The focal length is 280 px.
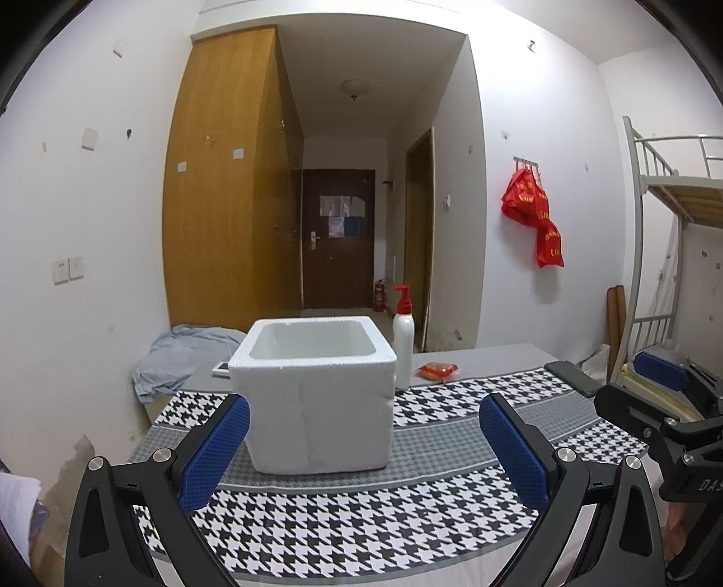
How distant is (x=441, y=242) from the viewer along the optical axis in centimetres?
201.4

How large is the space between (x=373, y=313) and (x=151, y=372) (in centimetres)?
307.0

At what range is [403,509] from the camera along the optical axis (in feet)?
0.846

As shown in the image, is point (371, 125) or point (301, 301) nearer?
point (371, 125)

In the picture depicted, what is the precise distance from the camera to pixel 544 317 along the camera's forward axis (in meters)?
1.577

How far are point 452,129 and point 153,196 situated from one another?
1976 millimetres

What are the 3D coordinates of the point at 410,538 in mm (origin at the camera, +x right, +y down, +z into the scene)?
(48, 232, 216)

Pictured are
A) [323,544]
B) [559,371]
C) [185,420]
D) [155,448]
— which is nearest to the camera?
[323,544]

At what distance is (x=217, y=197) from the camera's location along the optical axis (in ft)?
4.131

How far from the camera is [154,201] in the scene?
1119mm

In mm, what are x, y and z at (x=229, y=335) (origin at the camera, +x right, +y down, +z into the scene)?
(-719, 112, 1371)

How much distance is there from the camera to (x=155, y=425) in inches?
13.86

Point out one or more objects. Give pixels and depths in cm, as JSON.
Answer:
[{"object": "white foam box", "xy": [316, 398], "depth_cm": 27.7}, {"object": "houndstooth cloth", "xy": [406, 519], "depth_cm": 24.1}]

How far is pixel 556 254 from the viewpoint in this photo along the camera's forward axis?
1.374 meters

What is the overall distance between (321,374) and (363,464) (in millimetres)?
143

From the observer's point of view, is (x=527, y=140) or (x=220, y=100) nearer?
(x=220, y=100)

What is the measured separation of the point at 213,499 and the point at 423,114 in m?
2.888

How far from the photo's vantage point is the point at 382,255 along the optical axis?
13.122 feet
